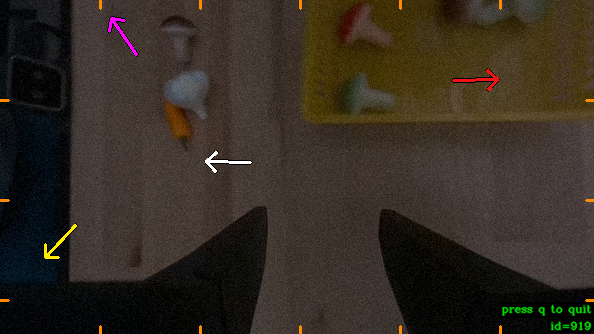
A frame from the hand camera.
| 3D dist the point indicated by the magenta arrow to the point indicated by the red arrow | 339 mm. |
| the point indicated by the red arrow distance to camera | 190 mm. |
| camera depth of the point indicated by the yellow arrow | 313 mm. |
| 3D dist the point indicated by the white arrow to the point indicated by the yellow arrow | 220 mm. |
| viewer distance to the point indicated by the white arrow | 256 mm. |
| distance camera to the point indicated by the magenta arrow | 293 mm. |
